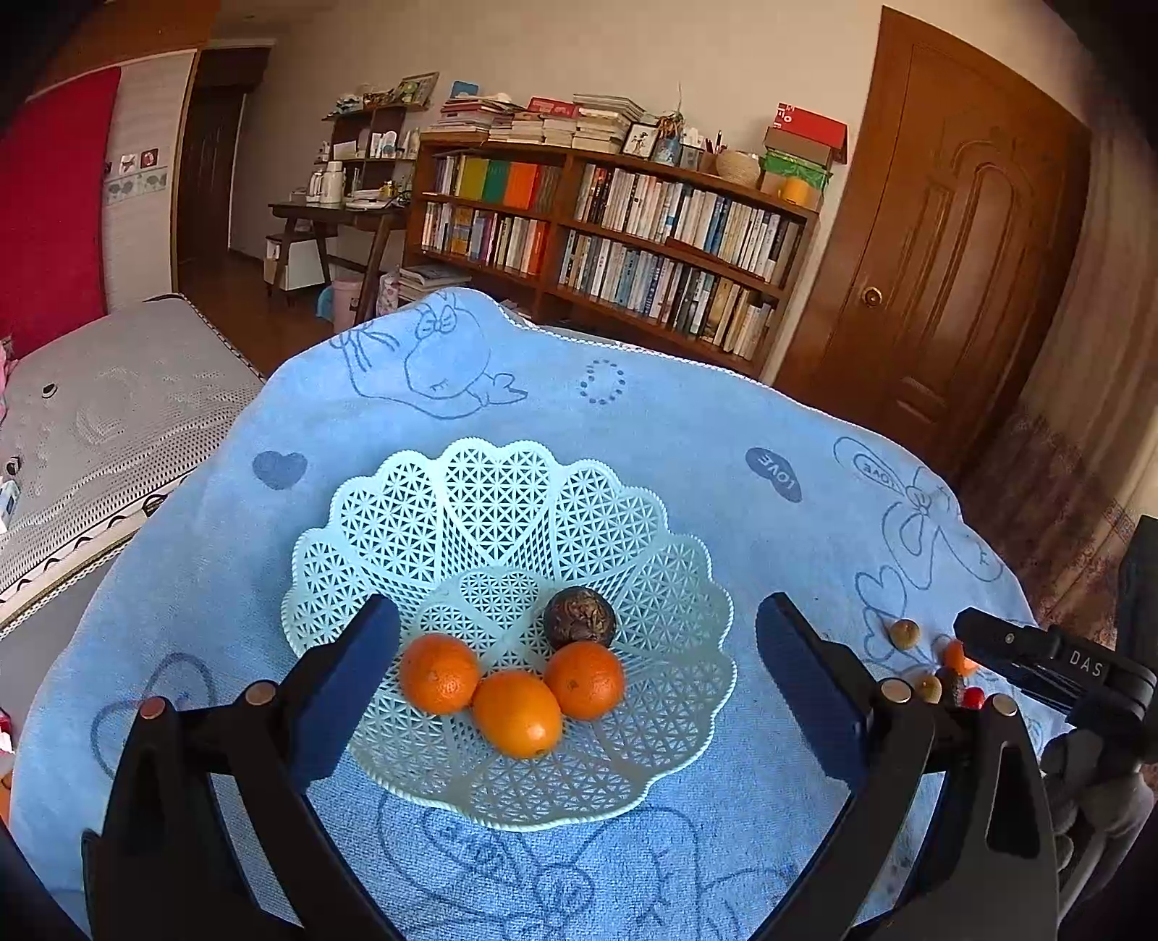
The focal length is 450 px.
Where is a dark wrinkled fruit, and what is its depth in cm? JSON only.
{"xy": [577, 612], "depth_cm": 22.7}
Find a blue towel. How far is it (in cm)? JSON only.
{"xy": [797, 501], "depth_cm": 40.2}
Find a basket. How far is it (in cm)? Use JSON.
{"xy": [472, 537], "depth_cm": 26.9}
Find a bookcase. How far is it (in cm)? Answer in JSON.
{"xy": [544, 289], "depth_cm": 153.8}
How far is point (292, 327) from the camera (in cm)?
211.7
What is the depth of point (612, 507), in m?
0.28
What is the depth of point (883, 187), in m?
0.94
